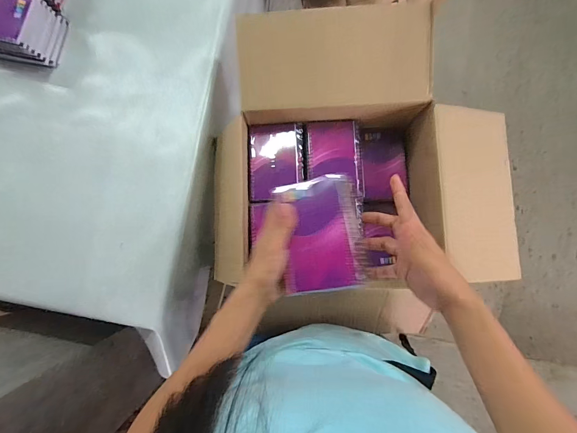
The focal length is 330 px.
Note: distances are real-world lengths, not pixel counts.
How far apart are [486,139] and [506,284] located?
46.14 inches

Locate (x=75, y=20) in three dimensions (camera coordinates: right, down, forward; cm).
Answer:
(-40.5, -37.1, 59.0)

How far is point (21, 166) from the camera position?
552 mm

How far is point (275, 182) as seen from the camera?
572 millimetres

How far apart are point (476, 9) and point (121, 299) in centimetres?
195.4

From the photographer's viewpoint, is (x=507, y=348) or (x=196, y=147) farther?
(x=196, y=147)

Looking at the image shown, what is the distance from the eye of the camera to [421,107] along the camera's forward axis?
0.537m

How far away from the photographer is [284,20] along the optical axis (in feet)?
1.554

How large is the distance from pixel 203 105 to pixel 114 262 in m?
0.311

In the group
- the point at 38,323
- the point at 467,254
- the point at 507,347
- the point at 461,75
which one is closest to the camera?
the point at 507,347

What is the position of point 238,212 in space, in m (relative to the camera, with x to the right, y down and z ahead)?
(-0.081, -0.008, 0.519)

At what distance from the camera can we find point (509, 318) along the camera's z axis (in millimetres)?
1470

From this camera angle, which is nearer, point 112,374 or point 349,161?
point 349,161

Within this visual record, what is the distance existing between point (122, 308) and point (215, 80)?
1.397 ft

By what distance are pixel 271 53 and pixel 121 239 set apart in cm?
39.0

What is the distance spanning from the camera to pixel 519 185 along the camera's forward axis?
1.533 metres

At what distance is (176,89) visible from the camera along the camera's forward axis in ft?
1.903

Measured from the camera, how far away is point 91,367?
0.729m

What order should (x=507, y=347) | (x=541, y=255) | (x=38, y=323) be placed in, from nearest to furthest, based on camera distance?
1. (x=507, y=347)
2. (x=38, y=323)
3. (x=541, y=255)

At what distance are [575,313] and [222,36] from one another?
1842 millimetres

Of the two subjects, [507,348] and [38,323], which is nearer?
[507,348]

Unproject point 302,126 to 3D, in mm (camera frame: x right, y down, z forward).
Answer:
(23, -161, 578)

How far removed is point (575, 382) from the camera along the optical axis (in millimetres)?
1587
